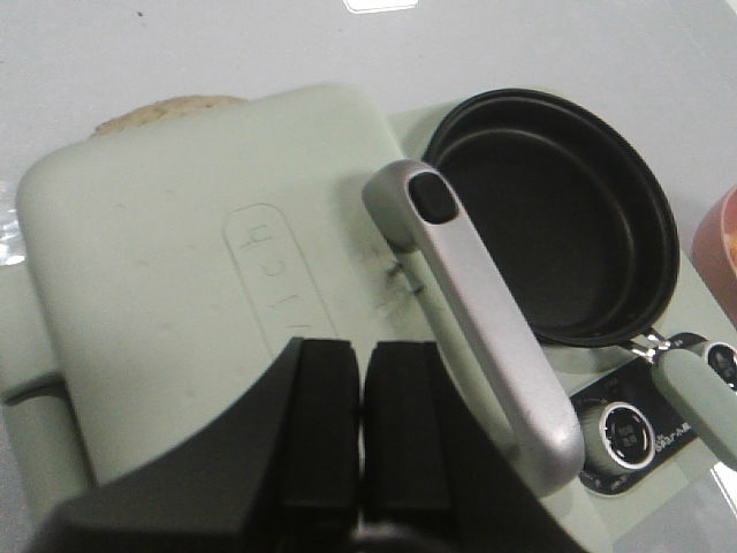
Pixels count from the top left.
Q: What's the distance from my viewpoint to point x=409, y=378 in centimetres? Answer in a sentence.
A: The z-distance from the camera to point x=409, y=378 is 10.0 centimetres.
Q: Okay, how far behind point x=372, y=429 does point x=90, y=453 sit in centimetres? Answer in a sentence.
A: The distance from the camera to point x=90, y=453 minus the distance to point x=372, y=429 comes out to 11.3 centimetres.
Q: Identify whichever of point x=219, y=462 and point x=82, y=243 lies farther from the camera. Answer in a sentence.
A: Of point x=219, y=462 and point x=82, y=243, the one with the larger depth is point x=82, y=243.
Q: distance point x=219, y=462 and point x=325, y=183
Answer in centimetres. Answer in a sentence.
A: A straight line from point x=219, y=462 to point x=325, y=183 would be 18.5 centimetres long.
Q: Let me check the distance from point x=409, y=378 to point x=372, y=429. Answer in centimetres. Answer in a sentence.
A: Measured point to point, point x=409, y=378 and point x=372, y=429 are 1.4 centimetres apart.
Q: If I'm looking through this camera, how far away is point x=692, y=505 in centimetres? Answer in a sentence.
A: In camera coordinates, point x=692, y=505 has a depth of 36.1 centimetres.
